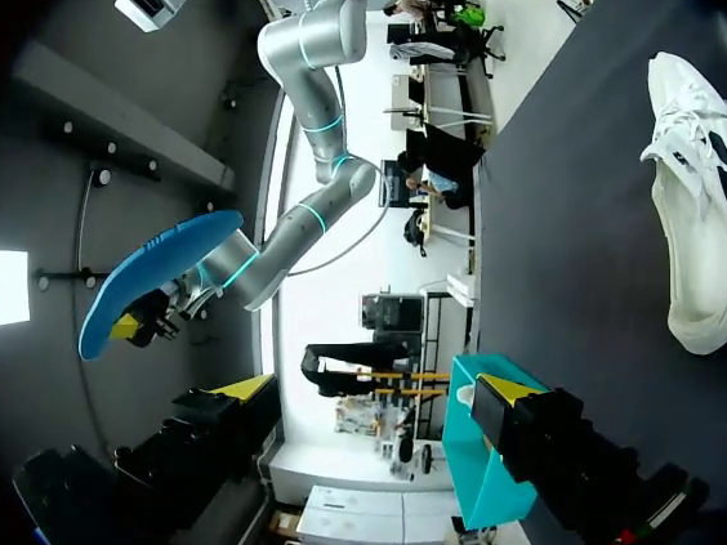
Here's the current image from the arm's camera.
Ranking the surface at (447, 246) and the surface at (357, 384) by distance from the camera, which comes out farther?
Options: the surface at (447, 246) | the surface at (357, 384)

the surface at (447, 246)

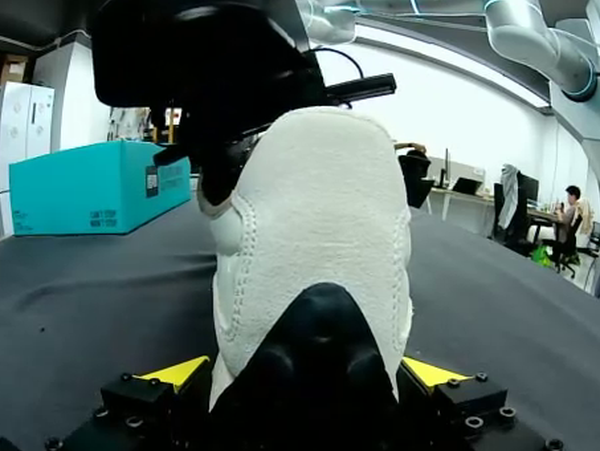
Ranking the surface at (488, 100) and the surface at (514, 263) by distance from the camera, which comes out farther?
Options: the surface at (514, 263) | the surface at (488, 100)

the surface at (488, 100)

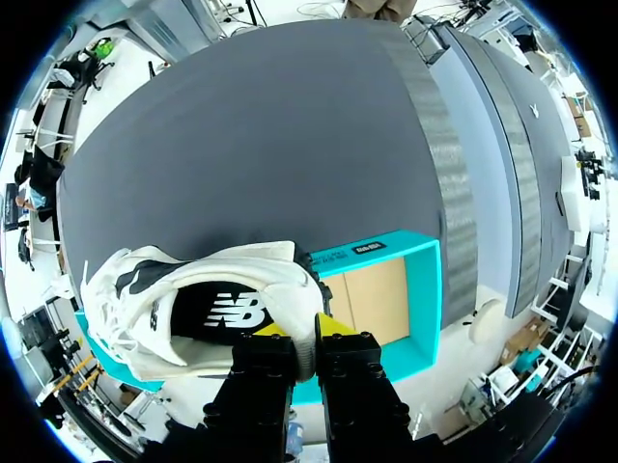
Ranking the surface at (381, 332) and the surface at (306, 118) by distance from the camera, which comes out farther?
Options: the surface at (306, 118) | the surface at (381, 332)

the surface at (381, 332)

